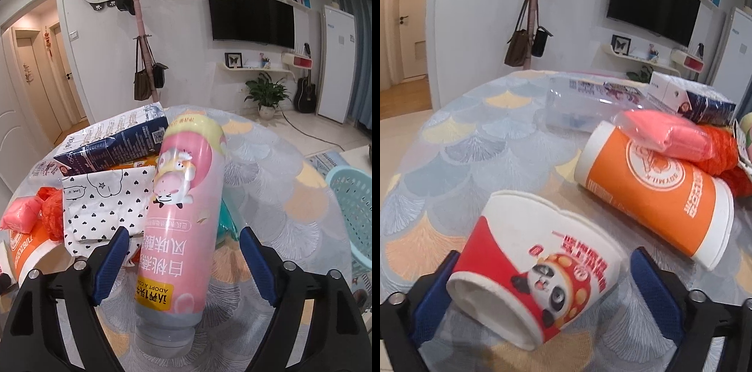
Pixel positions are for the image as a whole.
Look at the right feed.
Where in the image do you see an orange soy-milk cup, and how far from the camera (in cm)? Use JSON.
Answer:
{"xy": [653, 190], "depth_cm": 13.1}

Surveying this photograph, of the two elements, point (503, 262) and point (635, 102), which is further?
point (635, 102)

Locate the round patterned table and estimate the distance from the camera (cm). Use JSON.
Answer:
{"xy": [463, 155], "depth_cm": 18.1}

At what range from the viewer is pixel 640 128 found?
0.453 feet

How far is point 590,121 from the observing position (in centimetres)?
21.9

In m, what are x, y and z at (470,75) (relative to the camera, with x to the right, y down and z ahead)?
(-0.699, -0.837, 1.403)

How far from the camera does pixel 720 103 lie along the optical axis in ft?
0.701

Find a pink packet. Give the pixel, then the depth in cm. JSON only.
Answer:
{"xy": [667, 133], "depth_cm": 12.7}

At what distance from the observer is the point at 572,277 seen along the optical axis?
8.7cm

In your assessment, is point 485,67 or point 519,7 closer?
point 519,7

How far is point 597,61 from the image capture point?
5.514ft

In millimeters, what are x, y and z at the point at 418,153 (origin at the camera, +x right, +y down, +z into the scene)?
(-138, -32, 175)

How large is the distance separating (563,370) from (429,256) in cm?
10.3

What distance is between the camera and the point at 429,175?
15.8 centimetres

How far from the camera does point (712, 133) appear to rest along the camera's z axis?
16.4cm

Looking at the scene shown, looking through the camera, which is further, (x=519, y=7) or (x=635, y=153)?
(x=519, y=7)

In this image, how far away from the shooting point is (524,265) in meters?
0.080

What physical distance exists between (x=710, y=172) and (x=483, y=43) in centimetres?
164.8

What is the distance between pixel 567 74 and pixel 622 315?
0.376 metres

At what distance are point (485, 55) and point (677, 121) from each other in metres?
1.631
